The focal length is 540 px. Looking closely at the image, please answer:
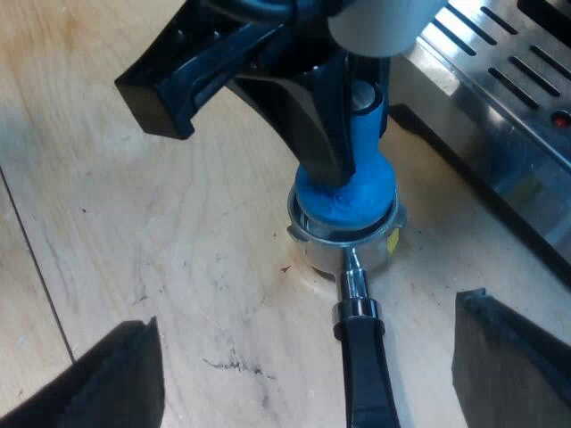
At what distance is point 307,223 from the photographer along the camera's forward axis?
10.93 inches

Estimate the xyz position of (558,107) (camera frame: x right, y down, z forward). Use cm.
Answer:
(13.9, -6.1, 28.9)

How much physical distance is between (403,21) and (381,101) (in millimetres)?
67

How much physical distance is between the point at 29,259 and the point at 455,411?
25.4 cm

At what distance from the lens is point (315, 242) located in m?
0.277

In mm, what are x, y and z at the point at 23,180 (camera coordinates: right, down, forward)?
(-177, -28, 360)

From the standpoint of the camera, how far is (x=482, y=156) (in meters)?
0.300

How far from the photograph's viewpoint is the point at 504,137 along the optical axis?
28.6cm

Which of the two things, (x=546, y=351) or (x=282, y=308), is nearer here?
(x=546, y=351)

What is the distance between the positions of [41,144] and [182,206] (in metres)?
0.116

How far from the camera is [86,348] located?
11.70 inches

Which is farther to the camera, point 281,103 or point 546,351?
point 281,103

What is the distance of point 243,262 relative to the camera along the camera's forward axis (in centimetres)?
31.7

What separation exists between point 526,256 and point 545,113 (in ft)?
0.257

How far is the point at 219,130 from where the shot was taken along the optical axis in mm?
371

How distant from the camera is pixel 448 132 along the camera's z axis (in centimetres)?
31.5

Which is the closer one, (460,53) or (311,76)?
(311,76)

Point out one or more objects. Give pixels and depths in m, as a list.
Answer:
- holder [313, 234]: 0.277 m
- espresso machine [499, 107]: 0.293 m
